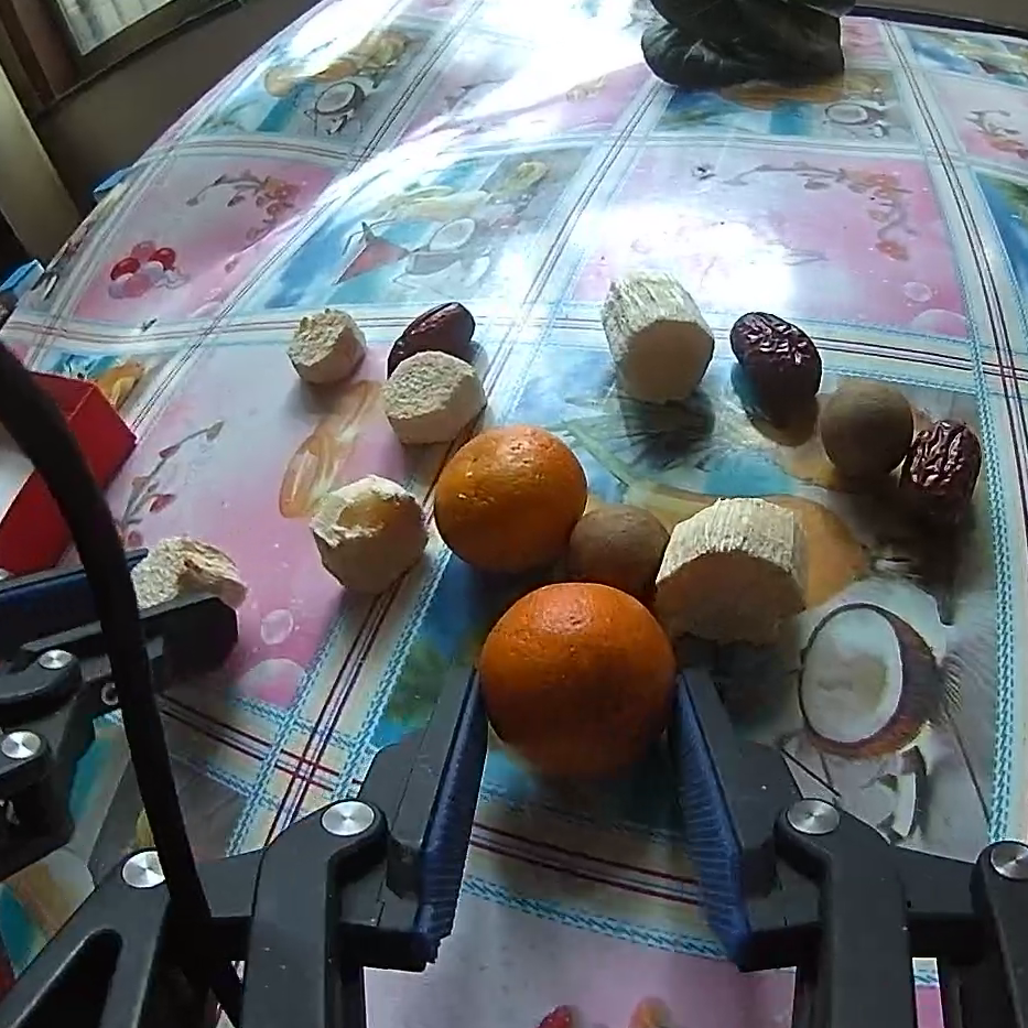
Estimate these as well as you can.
1. Would cropping away the right half of the photo leave the cane chunk in it?
A. no
B. yes
A. no
2. Suppose a fan blew on the red box at (92, 408) from the side that faces the centre of the picture. Which way would it get pushed, left or right?
A. left
B. right
A. left
